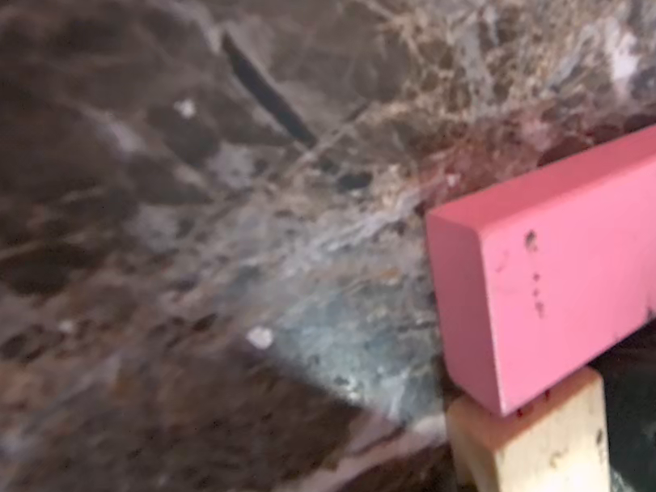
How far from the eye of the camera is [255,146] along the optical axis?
7.2 cm

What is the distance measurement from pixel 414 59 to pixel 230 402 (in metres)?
0.05

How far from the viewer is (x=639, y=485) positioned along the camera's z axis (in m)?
0.09

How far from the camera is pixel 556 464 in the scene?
0.287ft

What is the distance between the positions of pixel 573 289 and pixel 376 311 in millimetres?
31

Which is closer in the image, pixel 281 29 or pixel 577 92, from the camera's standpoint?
pixel 281 29

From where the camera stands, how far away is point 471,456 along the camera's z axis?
90 mm

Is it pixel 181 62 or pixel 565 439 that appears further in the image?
pixel 565 439

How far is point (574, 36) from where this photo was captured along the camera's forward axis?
0.09 metres

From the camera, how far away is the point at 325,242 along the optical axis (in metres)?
0.08

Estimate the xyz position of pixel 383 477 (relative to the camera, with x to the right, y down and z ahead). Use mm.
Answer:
(10, 35, 92)

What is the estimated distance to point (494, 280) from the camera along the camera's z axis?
0.07 meters

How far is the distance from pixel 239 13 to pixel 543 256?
0.168 feet

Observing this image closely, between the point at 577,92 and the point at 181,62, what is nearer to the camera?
the point at 181,62

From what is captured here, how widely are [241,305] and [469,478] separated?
50mm

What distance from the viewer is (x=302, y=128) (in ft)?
0.24

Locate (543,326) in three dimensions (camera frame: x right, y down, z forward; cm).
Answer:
(3.3, 1.2, 7.9)
